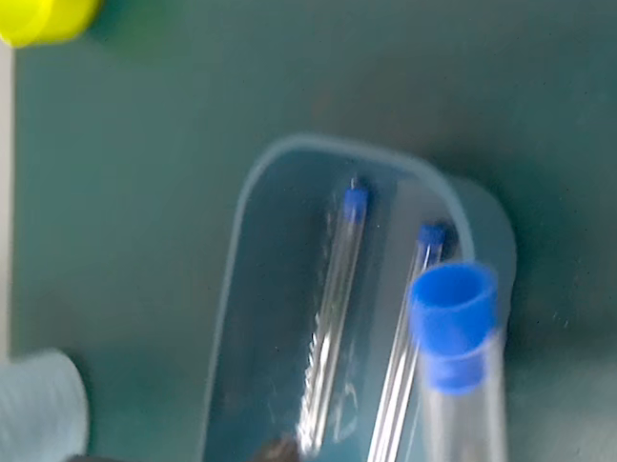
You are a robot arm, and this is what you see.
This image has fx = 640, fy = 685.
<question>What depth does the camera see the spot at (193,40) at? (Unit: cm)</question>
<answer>55.5 centimetres</answer>
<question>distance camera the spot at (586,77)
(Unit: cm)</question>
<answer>30.9 centimetres</answer>
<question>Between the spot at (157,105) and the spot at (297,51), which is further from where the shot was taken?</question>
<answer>the spot at (157,105)</answer>
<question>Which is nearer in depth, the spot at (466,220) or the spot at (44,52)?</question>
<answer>the spot at (466,220)</answer>
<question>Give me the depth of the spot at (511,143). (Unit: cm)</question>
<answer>34.4 centimetres</answer>
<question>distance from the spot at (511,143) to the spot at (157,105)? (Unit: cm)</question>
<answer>33.9 centimetres</answer>
